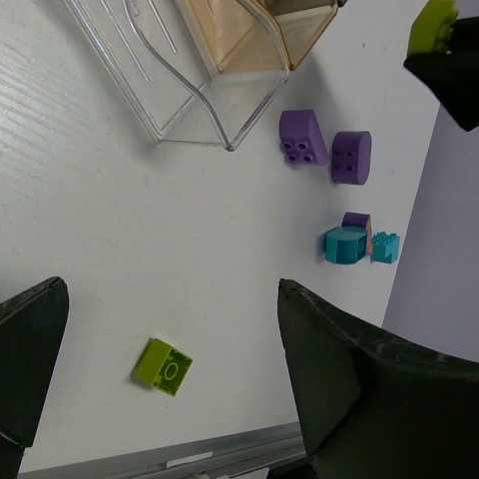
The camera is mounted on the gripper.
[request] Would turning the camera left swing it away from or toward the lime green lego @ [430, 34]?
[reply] away from
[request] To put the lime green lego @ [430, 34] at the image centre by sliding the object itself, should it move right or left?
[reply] left
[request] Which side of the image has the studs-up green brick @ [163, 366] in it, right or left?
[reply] left
